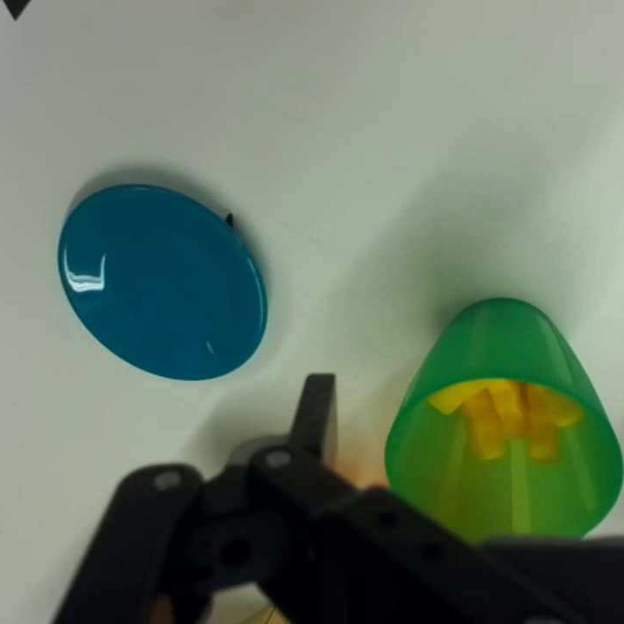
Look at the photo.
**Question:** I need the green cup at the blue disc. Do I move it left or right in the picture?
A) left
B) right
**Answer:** A)

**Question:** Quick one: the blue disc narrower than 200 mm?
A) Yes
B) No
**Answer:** A)

